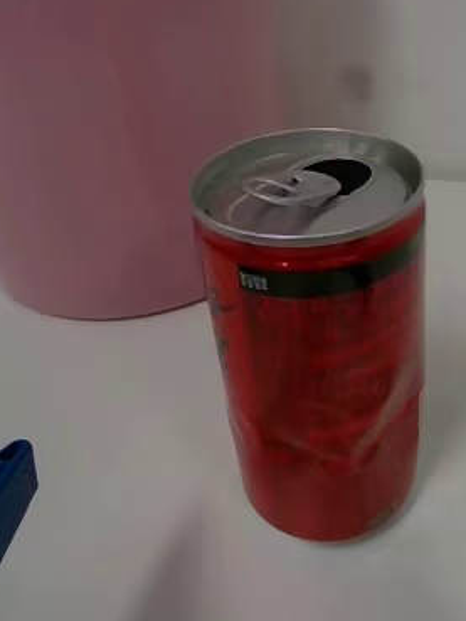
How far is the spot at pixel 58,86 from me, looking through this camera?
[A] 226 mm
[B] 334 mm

A

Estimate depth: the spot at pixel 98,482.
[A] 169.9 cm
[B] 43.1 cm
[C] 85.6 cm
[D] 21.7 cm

D

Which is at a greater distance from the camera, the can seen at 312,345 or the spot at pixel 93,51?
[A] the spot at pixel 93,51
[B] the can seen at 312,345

A

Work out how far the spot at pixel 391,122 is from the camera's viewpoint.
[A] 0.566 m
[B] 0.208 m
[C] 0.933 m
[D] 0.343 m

D

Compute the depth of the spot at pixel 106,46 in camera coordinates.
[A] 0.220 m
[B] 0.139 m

A

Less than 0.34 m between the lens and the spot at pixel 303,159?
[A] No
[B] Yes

B

